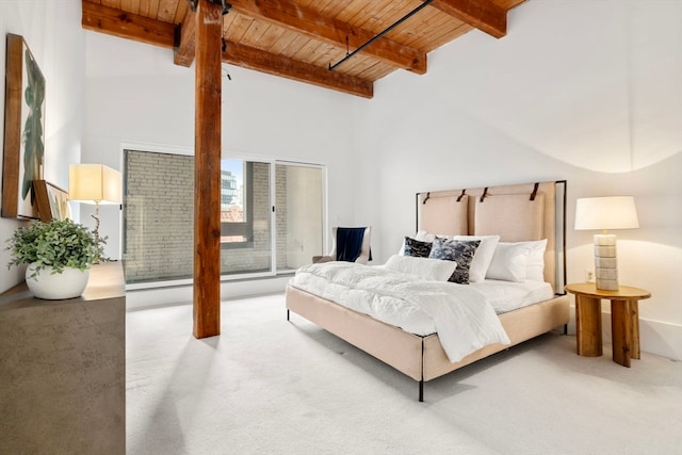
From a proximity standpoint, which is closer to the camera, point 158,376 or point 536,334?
point 158,376

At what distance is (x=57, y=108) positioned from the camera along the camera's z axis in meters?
2.47

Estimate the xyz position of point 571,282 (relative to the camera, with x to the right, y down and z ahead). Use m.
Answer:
(2.28, 0.55, 3.33)

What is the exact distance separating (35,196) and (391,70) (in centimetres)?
490

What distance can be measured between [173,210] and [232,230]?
2.85 feet

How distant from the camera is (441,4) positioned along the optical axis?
330 centimetres

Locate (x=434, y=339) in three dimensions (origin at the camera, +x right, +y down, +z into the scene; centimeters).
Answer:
(59, 70, 212)

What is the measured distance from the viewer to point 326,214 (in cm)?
593

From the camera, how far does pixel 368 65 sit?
5.17 m

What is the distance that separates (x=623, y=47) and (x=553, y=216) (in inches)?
61.8

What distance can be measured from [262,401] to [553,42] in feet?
13.7

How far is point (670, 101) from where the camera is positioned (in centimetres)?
272

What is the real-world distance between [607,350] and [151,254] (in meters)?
5.17

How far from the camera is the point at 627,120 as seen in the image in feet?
9.70

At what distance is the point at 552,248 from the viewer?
3.39 metres

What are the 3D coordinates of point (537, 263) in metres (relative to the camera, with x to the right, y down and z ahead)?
(1.95, 0.36, 3.34)

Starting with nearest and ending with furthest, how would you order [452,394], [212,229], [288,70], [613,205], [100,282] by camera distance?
[100,282], [452,394], [613,205], [212,229], [288,70]

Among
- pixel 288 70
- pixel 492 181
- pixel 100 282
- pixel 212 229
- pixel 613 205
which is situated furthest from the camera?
pixel 288 70

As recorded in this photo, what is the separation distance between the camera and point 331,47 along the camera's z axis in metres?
4.65

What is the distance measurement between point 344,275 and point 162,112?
3.36 metres

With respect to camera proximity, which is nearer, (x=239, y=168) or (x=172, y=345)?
(x=172, y=345)

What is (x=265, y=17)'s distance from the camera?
3.59 m

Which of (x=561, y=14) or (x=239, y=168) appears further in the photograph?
(x=239, y=168)
